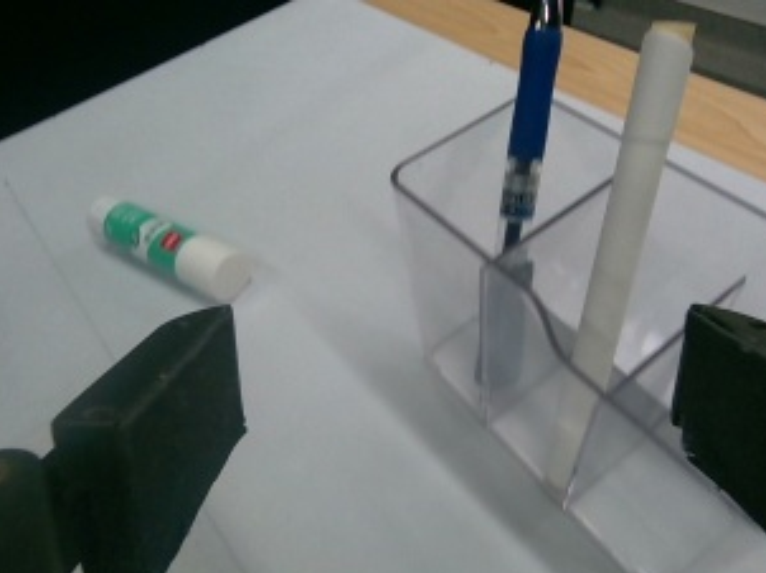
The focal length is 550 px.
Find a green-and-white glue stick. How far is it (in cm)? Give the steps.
Position in the image: (186, 254)
Edges: (158, 268), (179, 225)
Apparent size = sqrt((179 - 158)^2 + (268 - 225)^2) = 48 px
Actual size ≈ 2.4 cm
Distance = focal length * actual size / apparent size = 550 * 2.4 / 48 = 27.5 cm
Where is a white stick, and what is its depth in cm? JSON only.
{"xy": [663, 67], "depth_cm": 13.3}
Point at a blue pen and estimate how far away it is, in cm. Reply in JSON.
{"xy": [541, 51], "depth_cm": 16.2}
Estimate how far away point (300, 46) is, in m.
0.42
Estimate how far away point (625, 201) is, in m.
0.15
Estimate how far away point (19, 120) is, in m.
0.45
